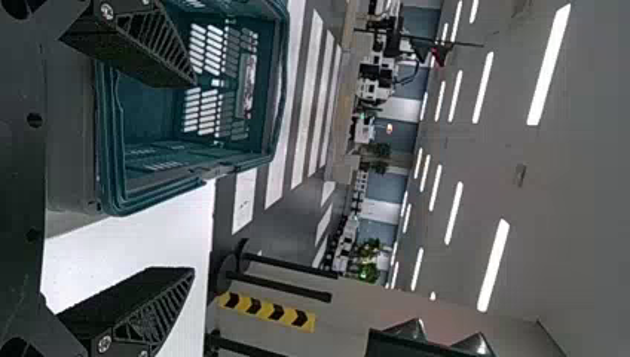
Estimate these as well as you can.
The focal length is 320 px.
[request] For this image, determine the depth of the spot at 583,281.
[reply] about 2383 mm
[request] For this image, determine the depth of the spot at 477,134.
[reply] about 5666 mm
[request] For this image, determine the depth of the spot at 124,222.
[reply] about 414 mm
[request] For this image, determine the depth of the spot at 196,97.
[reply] about 465 mm
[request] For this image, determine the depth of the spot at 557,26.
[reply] about 3416 mm
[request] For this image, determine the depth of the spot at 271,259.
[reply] about 2907 mm
